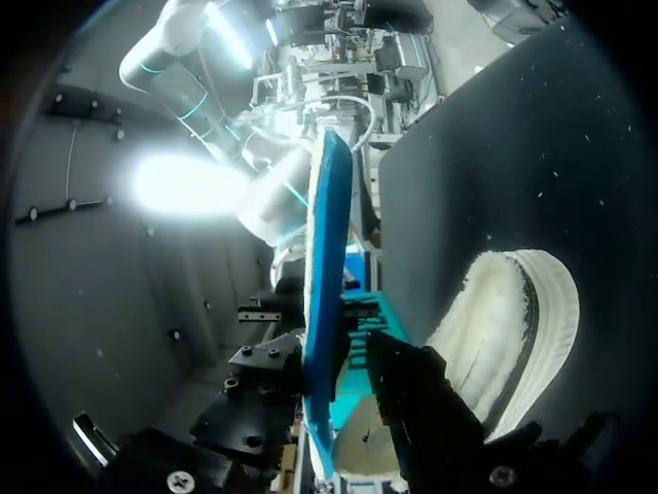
Q: Tell me if the spot at pixel x=171, y=244 is nearer to the camera than 99 centimeters.
(A) No
(B) Yes
A: A
Q: Can you see whether the spot at pixel x=198, y=295 or the spot at pixel x=322, y=244 is farther from the camera?
(A) the spot at pixel x=198, y=295
(B) the spot at pixel x=322, y=244
A: A
Q: Which one is deeper in the image, the spot at pixel x=327, y=365 or the spot at pixel x=179, y=232?
(A) the spot at pixel x=327, y=365
(B) the spot at pixel x=179, y=232
A: B
Q: the depth at the spot at pixel x=248, y=238?
(A) 484 centimeters
(B) 338 centimeters
A: A
Q: Depth estimate for the spot at pixel x=253, y=128, please.
(A) 29 centimeters
(B) 44 centimeters
(C) 69 centimeters
(D) 107 centimeters
A: B
